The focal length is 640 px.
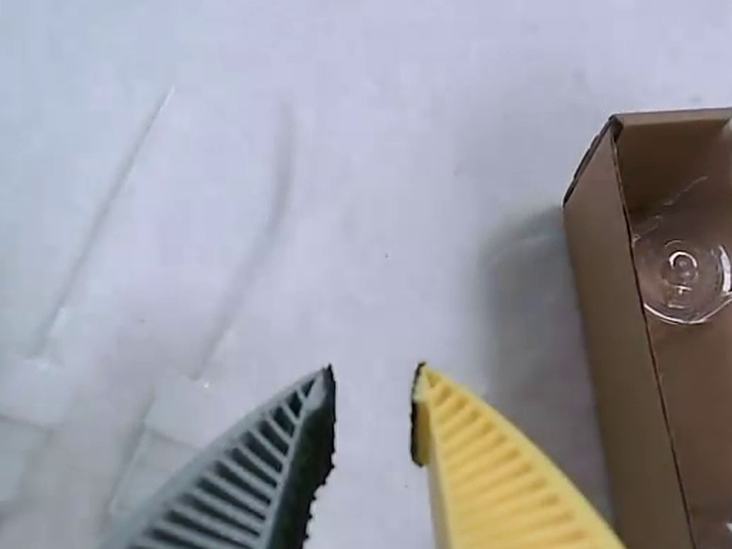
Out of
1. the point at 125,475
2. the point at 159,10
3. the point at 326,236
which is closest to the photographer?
the point at 125,475

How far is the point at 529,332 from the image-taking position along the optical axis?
213mm

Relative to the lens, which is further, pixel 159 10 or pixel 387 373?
pixel 159 10

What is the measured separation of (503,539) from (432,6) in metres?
0.236

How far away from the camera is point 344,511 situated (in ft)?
0.626

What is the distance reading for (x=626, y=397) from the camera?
0.582 feet

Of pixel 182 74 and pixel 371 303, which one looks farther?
pixel 182 74

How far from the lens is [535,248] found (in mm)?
226

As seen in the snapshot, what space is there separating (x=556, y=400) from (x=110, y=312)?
14.9cm

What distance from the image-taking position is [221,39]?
0.261m

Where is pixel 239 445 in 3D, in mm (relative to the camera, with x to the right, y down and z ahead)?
(-20, 28, 104)

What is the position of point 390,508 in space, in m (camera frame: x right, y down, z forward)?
(0.007, 0.070, 0.191)

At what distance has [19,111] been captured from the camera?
24.6 centimetres

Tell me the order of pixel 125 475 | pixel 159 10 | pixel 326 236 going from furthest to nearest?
pixel 159 10 > pixel 326 236 > pixel 125 475

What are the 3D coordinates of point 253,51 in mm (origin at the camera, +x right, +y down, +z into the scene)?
(-44, -88, 258)

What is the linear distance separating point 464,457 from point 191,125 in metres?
0.185

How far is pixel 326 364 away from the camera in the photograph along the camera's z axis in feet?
0.683

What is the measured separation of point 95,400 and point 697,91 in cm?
24.7

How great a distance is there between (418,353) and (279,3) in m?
0.158

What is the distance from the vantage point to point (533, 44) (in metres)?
0.262

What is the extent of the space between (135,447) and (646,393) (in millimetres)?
148

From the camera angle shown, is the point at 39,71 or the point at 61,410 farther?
the point at 39,71

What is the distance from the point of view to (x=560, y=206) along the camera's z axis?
0.233 metres
